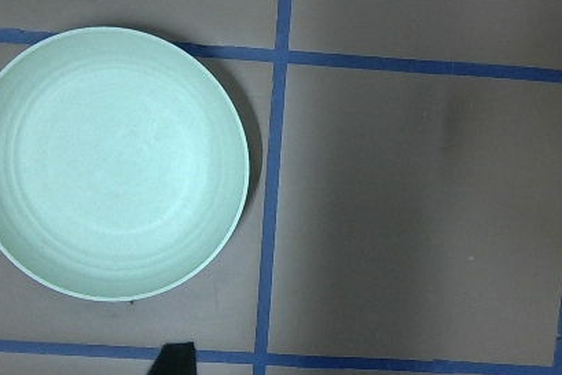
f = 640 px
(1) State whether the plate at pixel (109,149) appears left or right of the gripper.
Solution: Left
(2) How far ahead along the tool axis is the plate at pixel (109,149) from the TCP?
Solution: 12.7 in
